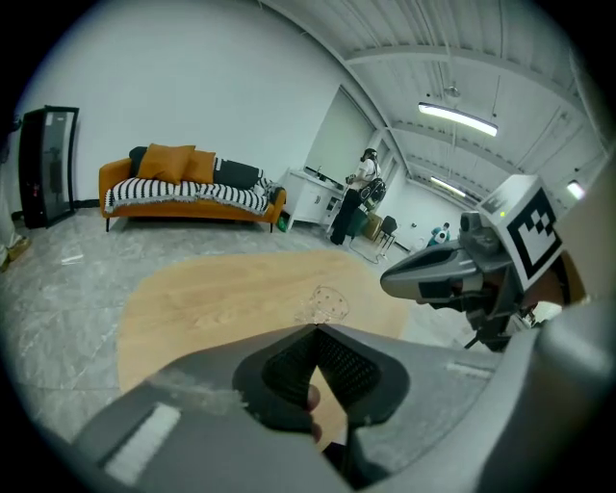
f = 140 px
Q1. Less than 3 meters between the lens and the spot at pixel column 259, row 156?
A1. Yes.

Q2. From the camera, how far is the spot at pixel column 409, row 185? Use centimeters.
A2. Somewhere near 432.2 centimeters.

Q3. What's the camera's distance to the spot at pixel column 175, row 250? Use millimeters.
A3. Estimated at 839 millimeters.

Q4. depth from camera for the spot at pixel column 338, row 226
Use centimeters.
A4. Maybe 224.5 centimeters.

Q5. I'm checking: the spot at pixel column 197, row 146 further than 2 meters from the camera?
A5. No.

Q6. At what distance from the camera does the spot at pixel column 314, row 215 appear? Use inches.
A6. Close to 85.6 inches.

